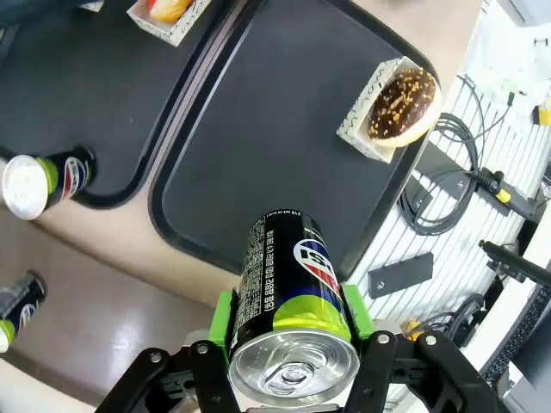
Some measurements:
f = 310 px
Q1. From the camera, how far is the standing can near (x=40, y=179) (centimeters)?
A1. I'd estimate 19.5 centimeters.

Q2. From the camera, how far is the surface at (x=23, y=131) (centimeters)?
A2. I'd estimate 27.5 centimeters.

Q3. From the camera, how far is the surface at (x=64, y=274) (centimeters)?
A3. I'd estimate 33.1 centimeters.

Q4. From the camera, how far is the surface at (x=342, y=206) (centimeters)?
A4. I'd estimate 37.1 centimeters.

